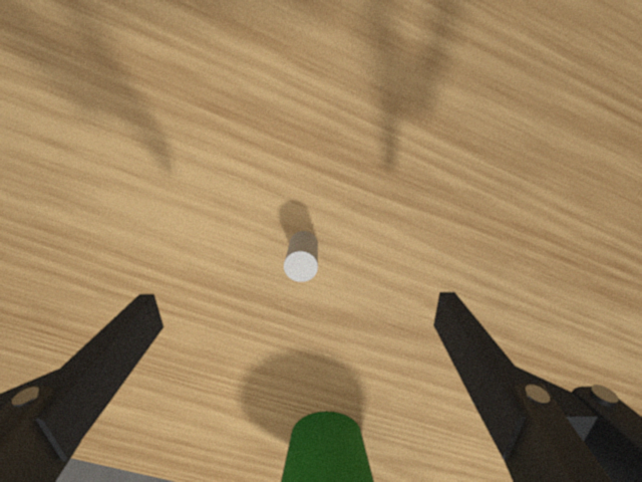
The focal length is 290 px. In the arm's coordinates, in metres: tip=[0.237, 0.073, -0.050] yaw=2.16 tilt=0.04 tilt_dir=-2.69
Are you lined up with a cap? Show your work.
Cap: at (302, 256)
Where the gripper would land: (303, 259)
Offset right in the picture ≈ 0.000 m
Offset up in the picture ≈ 0.002 m
Picture right, in the arm's axes = (cos(yaw), sin(yaw)) = (cos(2.16), sin(2.16)) = (-0.556, 0.831)
Picture up, in the arm's axes = (-sin(yaw), cos(yaw)) = (-0.831, -0.556)
Move = offset right × picture right + offset up × picture up = 0.000 × (-0.556, 0.831) + 0.002 × (-0.831, -0.556) = (-0.002, -0.001) m
Goal = tip + move = (0.237, 0.073) + (-0.002, -0.001) = (0.235, 0.072) m
Length of the move = √((-0.002)² + (-0.001)²) = 0.002 m
Lined up (within 0.02 m)? 0.002 < 0.02, so yes
